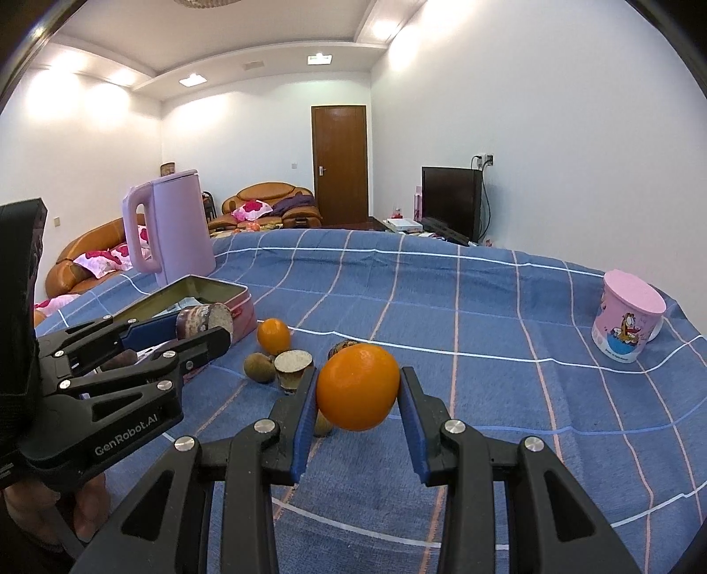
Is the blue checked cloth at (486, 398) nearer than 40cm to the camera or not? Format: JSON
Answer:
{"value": true}
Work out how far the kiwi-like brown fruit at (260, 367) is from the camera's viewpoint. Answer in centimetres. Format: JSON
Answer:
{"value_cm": 22.0}
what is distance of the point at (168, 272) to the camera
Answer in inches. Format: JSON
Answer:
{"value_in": 16.6}
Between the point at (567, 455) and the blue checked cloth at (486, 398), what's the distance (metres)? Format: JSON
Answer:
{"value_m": 0.088}
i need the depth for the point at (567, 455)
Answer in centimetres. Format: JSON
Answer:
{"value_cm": 12.8}
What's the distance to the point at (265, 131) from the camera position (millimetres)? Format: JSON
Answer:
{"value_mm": 3440}
